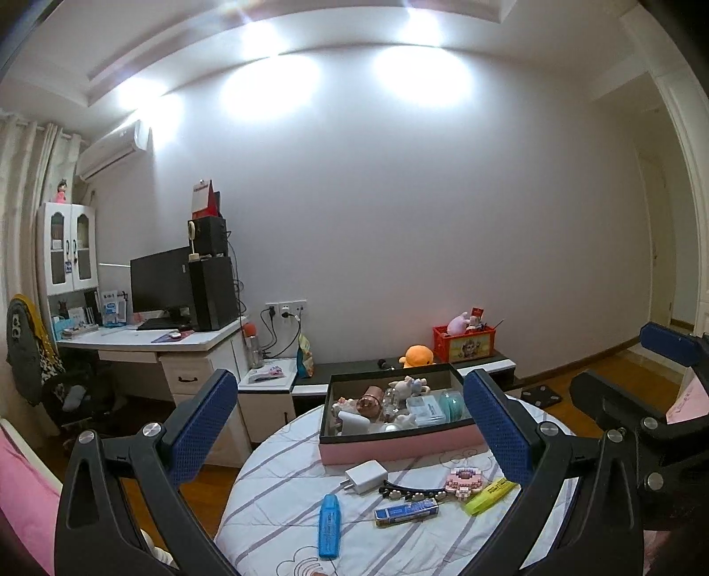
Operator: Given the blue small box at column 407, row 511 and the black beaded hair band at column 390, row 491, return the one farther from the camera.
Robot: the black beaded hair band
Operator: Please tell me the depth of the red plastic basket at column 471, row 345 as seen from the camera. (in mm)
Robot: 1353 millimetres
